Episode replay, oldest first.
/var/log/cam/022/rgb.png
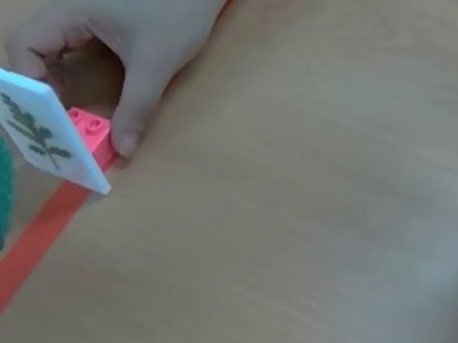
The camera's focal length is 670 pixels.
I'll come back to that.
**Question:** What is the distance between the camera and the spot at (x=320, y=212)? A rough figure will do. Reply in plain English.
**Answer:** I'd estimate 15 inches.

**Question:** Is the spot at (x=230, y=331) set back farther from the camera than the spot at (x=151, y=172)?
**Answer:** No

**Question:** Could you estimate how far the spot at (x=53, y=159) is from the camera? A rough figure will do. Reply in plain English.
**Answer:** Somewhere near 16 inches.

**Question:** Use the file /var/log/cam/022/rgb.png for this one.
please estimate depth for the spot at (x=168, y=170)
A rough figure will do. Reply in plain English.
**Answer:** 16 inches, roughly.

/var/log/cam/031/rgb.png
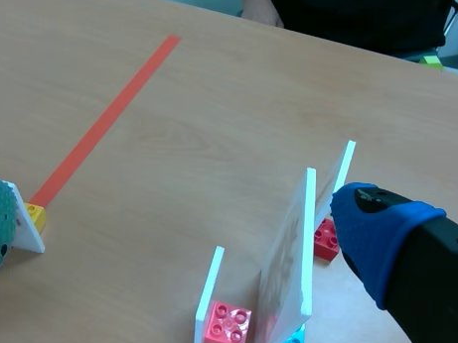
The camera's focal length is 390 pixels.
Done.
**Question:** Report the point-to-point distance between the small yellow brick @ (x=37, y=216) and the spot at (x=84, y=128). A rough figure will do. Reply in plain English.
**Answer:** About 5 inches.

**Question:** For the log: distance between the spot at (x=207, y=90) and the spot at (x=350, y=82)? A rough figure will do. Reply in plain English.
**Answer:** About 8 inches.

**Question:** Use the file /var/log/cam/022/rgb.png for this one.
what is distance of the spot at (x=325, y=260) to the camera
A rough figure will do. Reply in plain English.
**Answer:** It's roughly 14 inches from the lens.

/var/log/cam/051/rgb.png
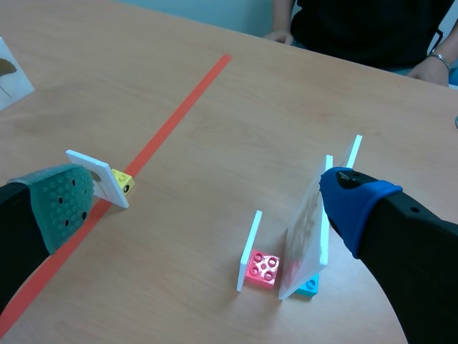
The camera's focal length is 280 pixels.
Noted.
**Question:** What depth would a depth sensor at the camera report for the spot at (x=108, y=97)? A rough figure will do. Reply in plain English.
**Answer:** I'd estimate 19 inches.

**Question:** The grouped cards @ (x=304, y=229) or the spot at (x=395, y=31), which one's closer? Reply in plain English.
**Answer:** The grouped cards @ (x=304, y=229) is the nearer one.

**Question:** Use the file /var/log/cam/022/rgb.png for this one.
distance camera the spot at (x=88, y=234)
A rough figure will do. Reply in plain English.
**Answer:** About 16 inches.

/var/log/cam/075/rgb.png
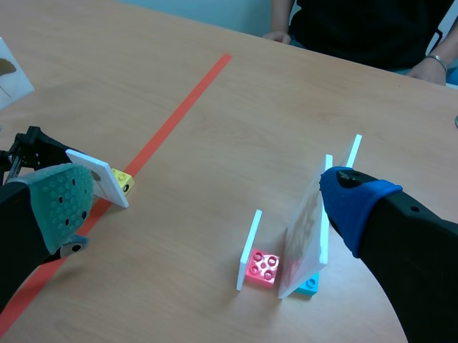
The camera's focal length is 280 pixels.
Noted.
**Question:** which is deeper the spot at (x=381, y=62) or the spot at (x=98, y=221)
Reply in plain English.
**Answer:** It's the spot at (x=381, y=62).

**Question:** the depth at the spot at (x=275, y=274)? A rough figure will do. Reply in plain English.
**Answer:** I'd estimate 13 inches.

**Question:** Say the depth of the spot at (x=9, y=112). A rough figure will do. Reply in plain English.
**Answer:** That's 18 inches.

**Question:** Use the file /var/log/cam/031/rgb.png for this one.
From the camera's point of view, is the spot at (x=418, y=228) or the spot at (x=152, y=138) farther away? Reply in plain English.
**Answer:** The spot at (x=152, y=138) sits farther back.

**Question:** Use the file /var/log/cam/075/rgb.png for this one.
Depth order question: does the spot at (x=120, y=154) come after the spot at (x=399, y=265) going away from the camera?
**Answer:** Yes

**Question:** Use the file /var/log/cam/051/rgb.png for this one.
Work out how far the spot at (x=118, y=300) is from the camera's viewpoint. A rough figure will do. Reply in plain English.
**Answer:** Depth: 12 inches.

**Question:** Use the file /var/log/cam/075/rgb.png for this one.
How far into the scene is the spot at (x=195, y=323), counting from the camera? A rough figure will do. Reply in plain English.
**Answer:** Its depth is about 11 inches.

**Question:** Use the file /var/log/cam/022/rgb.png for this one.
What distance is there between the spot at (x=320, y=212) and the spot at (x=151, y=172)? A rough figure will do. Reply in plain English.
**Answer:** That's roughly 4 inches.

